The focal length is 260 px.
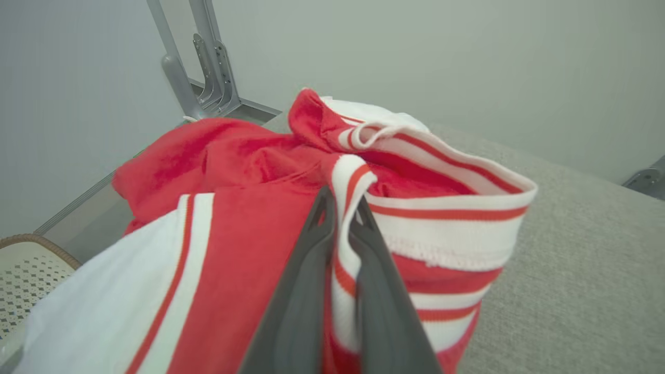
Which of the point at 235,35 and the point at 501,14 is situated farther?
the point at 235,35

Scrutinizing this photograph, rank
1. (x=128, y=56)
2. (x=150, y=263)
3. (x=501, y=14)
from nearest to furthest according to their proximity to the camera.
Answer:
1. (x=150, y=263)
2. (x=501, y=14)
3. (x=128, y=56)

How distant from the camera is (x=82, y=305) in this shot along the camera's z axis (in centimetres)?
10.5

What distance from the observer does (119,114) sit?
0.527 metres

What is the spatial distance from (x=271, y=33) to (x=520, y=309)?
0.670 metres

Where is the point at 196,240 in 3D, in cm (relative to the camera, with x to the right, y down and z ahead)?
(-6.8, 3.1, 12.7)

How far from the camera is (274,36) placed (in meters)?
0.598

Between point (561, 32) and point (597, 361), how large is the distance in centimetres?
45.5

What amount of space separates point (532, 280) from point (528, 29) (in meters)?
0.423

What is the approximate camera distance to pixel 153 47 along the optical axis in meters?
0.536

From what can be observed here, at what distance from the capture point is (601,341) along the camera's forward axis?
124mm

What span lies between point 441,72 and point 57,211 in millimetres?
805

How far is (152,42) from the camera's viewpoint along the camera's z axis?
530mm

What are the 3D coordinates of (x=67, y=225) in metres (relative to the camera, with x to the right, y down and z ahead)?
(-0.573, 0.102, 0.524)

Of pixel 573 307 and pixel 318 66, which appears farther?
pixel 318 66

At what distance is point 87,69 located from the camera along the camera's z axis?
0.445 metres

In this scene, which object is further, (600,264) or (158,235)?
(600,264)

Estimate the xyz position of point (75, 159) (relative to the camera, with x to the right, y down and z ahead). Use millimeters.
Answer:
(-508, -38, 482)

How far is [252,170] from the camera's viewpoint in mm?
165

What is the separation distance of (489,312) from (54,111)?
671 mm

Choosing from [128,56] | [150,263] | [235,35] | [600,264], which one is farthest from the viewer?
[235,35]

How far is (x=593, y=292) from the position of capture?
14.2cm

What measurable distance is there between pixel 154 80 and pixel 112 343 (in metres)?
0.636
